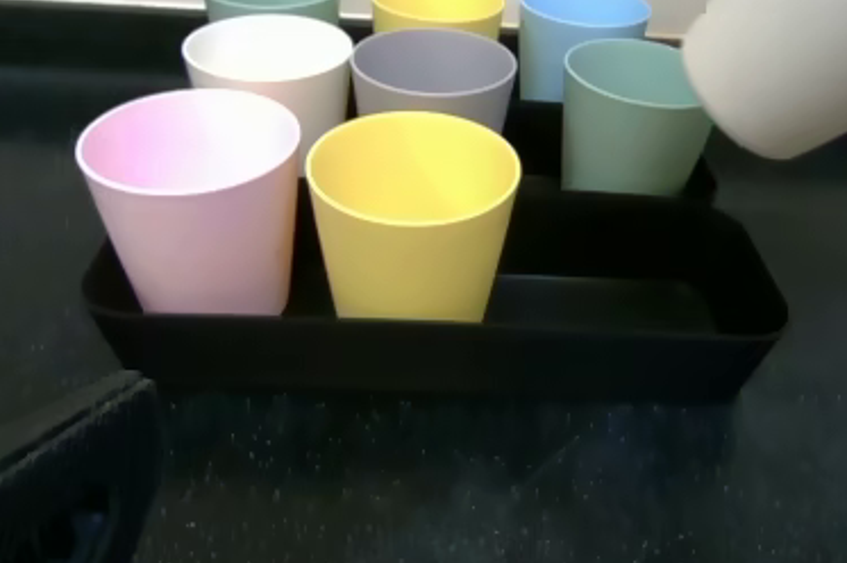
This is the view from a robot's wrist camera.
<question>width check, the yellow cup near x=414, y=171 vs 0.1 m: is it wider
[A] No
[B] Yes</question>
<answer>[A] No</answer>
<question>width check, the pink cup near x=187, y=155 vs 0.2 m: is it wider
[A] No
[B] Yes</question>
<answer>[A] No</answer>
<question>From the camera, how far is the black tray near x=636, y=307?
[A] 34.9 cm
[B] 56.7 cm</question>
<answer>[A] 34.9 cm</answer>
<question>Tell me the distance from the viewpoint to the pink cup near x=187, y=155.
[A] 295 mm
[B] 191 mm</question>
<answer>[A] 295 mm</answer>
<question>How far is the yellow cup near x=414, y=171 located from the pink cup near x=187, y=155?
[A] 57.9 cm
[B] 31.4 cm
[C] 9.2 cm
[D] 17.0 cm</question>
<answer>[C] 9.2 cm</answer>
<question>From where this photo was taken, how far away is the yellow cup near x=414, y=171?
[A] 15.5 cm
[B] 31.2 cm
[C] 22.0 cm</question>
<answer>[B] 31.2 cm</answer>
